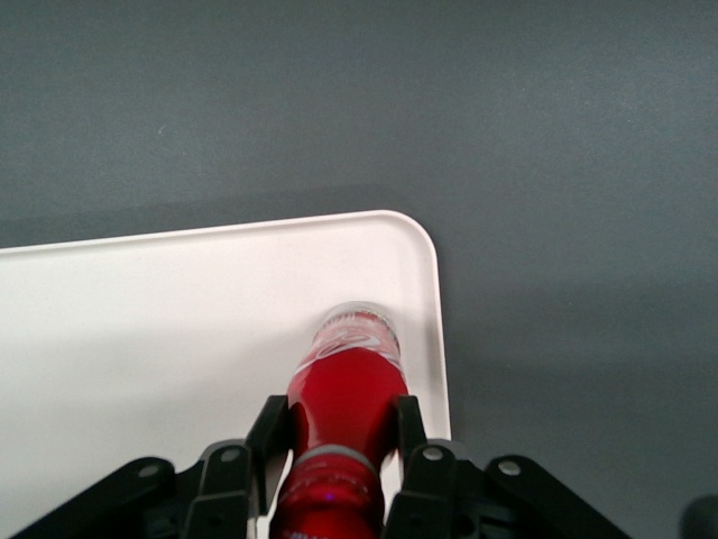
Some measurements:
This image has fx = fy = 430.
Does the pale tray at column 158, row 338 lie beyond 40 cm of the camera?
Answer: nope
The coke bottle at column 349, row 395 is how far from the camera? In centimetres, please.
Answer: approx. 15.5 cm
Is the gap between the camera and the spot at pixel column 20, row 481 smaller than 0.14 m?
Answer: nope
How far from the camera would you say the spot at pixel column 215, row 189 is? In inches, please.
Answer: approx. 11.4 in
